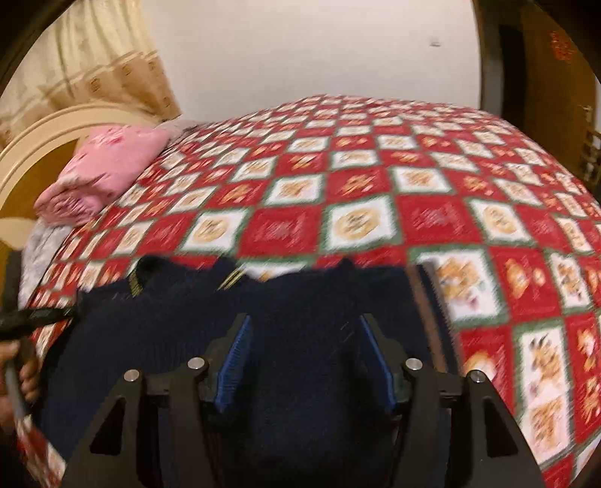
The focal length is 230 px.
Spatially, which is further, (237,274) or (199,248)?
(199,248)

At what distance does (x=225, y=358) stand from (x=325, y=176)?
1.083 feet

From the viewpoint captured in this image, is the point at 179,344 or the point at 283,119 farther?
the point at 283,119

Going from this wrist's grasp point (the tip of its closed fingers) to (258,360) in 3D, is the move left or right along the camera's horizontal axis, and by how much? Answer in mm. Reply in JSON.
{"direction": "left", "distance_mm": 31}

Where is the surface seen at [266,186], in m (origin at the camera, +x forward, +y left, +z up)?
(0.362, 0.060, 0.118)

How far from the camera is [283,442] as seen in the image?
10.2 cm

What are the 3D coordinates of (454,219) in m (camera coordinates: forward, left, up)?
(0.225, -0.177, 0.046)

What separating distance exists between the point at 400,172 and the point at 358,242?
167 mm

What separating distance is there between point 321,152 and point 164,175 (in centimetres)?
45.3

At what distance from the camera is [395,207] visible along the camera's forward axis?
259 mm

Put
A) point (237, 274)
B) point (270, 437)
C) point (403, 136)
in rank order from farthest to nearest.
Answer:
point (403, 136) → point (237, 274) → point (270, 437)

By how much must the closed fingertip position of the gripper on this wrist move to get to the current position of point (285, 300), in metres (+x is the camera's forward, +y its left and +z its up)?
(0.050, 0.015, 0.004)

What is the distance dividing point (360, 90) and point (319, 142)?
1312 millimetres

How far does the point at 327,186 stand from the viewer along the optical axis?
0.332 metres

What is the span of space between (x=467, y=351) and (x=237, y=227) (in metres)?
0.292

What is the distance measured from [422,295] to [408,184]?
0.656ft

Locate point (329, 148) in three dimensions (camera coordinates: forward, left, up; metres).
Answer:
(0.434, -0.054, 0.225)

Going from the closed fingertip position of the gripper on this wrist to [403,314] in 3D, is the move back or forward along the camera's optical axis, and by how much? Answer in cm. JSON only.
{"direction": "forward", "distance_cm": 2.1}

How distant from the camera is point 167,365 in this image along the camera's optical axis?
15.1 centimetres

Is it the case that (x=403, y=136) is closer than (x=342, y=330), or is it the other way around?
(x=342, y=330)

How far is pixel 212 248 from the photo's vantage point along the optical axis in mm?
275

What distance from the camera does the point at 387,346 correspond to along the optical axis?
8.7 centimetres

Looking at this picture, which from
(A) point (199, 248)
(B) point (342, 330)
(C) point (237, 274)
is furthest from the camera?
(A) point (199, 248)

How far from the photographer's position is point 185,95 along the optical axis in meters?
1.232

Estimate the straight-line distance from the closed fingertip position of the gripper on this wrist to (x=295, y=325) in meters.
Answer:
0.034

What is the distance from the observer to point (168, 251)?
284 mm

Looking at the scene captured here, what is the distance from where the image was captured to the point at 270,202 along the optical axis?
32.8cm
